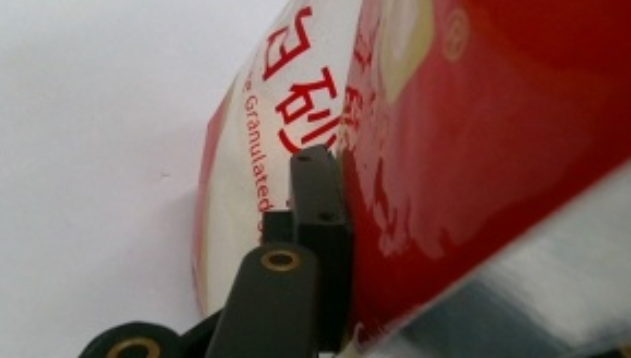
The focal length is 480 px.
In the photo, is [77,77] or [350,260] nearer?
[350,260]

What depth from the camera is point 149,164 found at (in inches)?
8.24

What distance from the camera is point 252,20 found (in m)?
0.267

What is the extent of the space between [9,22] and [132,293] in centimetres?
14.5

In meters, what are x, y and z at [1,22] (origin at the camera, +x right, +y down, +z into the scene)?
(-0.150, -0.075, 0.216)

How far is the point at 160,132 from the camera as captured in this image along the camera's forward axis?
21.8 cm

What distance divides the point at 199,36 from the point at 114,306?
0.145 meters

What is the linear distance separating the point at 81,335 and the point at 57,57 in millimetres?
130

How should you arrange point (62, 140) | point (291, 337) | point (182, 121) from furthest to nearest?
point (182, 121), point (62, 140), point (291, 337)

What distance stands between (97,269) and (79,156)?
0.052m

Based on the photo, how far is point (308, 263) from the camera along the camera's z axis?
0.074 meters

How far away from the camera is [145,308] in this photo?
18.3 centimetres

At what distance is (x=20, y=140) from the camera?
19.5 centimetres

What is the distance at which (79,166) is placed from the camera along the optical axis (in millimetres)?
198

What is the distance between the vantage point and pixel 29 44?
0.215 metres

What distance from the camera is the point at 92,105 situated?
21.3cm

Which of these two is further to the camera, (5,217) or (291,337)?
(5,217)

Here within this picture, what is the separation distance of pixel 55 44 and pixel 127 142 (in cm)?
6.3

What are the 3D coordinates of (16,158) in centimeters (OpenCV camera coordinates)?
(-12.6, -0.9, 19.1)

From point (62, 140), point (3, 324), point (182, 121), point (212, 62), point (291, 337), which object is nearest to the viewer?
point (291, 337)

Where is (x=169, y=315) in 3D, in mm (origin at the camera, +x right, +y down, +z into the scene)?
(-58, 54, 185)

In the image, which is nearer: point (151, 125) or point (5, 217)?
point (5, 217)

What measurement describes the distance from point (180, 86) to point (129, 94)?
2.5 centimetres
